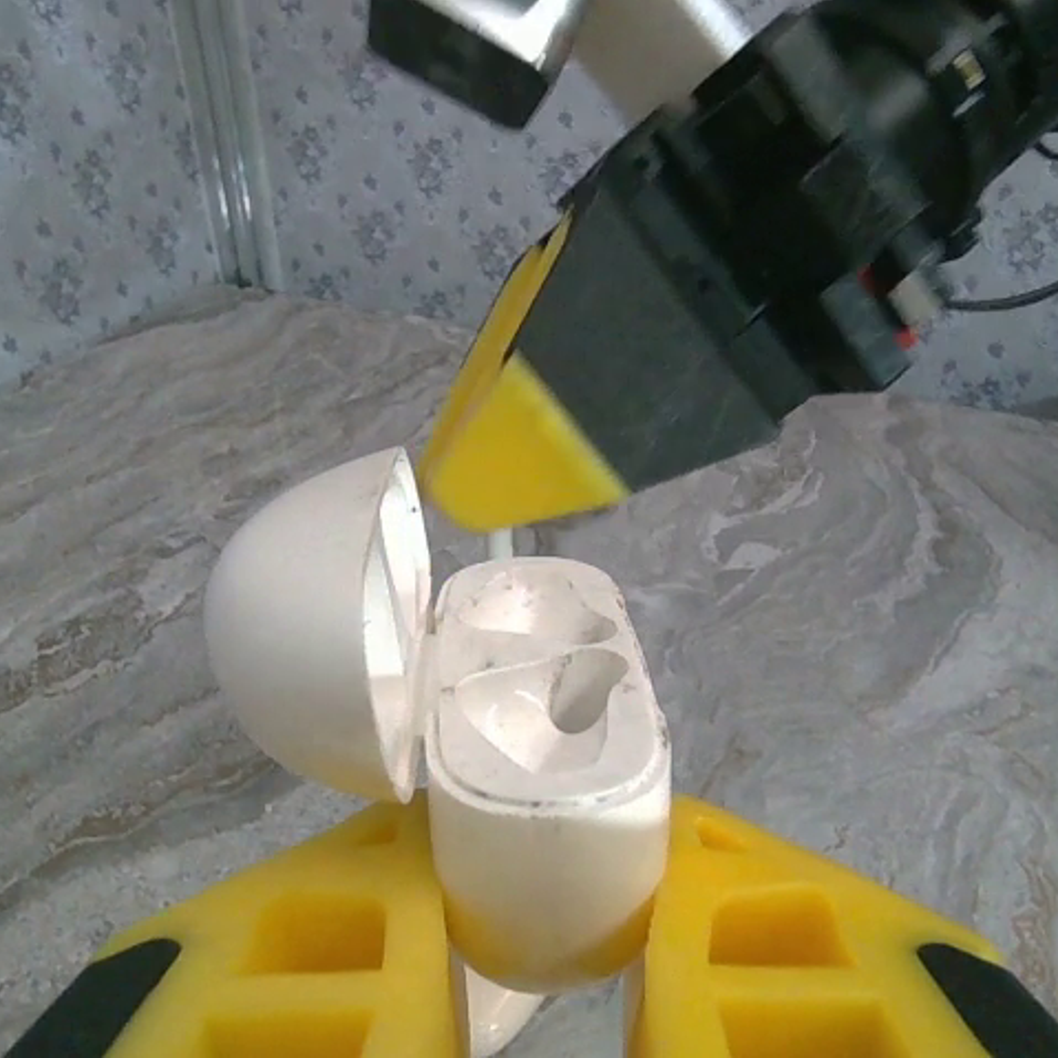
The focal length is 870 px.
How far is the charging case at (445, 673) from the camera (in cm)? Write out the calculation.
True span: about 4.6 cm
Endpoints: (277, 498), (655, 892)
Span in the image = sqrt((655 - 277)^2 + (892 - 498)^2) = 546 px
Distance = focal length * true span / span in the image = 870 * 4.6 / 546 = 7.3 cm
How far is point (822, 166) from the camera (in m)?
0.149
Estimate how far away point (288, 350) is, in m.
0.647
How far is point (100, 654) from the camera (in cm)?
38.4
